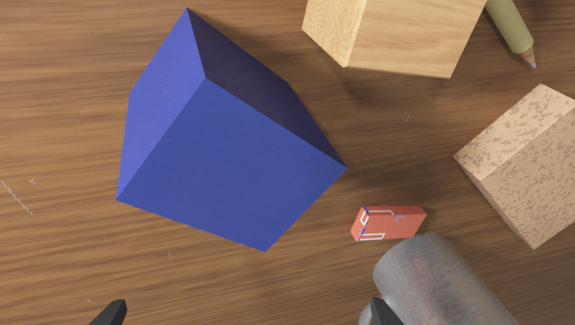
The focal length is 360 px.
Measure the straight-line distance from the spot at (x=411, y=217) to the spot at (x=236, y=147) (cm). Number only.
20
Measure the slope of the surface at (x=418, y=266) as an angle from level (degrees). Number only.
90
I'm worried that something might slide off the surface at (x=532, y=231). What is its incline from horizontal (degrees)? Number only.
0
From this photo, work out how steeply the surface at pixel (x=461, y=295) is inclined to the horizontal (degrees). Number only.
90
